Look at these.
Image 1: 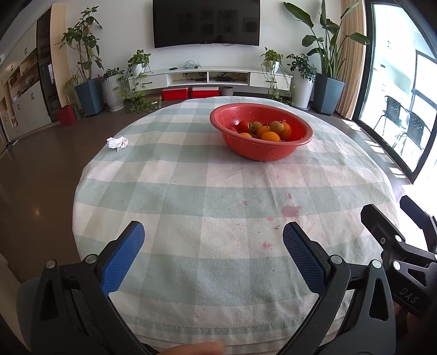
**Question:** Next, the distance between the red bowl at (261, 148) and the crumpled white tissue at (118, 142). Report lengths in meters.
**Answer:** 0.277 m

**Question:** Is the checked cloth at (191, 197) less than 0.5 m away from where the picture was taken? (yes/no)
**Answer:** yes

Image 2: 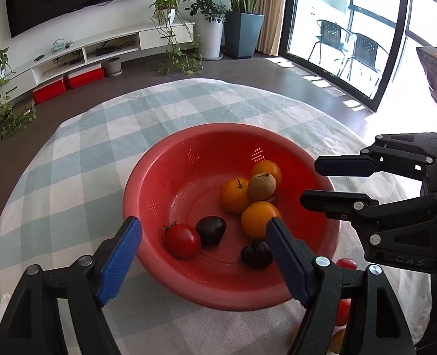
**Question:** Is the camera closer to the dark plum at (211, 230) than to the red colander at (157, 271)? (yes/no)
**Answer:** no

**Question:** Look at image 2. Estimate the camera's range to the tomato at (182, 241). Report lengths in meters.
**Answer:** 0.163 m

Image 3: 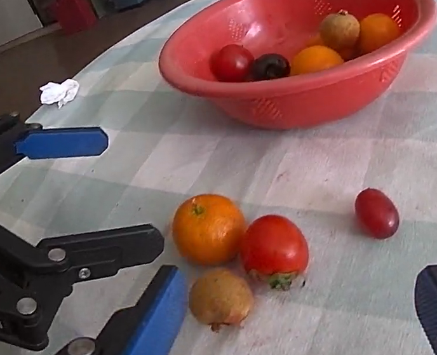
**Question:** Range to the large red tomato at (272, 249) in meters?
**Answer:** 0.163 m

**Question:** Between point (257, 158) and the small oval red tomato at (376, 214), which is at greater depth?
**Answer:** point (257, 158)

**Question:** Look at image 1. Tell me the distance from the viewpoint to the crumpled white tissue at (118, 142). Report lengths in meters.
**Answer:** 0.305 m

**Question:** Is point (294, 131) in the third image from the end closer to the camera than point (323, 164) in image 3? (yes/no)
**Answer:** no

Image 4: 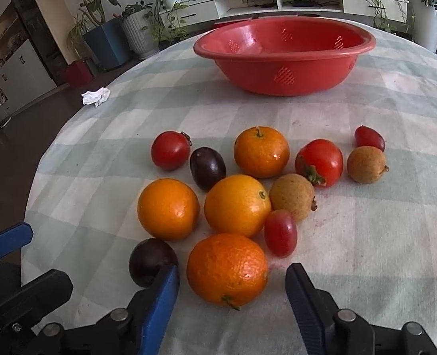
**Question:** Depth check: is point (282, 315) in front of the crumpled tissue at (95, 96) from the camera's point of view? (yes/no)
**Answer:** yes

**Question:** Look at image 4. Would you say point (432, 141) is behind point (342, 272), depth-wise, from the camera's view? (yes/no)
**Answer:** yes

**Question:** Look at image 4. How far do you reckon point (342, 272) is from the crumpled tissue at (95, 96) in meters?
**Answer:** 0.397 m

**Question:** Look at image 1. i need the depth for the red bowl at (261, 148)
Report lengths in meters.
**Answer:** 0.244 m

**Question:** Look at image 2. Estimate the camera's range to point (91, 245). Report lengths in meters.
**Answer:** 0.173 m

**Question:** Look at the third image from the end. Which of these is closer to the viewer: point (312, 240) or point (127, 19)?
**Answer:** point (312, 240)

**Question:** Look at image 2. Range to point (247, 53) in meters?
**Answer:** 1.931 m

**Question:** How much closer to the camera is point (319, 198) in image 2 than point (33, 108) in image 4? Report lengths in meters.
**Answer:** 2.771 m

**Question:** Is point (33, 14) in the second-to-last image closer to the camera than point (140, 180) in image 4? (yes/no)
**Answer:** no

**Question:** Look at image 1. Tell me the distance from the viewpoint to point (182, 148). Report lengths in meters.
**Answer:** 0.313 m

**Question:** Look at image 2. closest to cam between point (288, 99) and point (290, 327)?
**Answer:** point (290, 327)

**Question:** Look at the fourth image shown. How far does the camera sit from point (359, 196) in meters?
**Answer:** 0.140 m

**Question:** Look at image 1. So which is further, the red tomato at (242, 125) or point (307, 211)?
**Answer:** the red tomato at (242, 125)

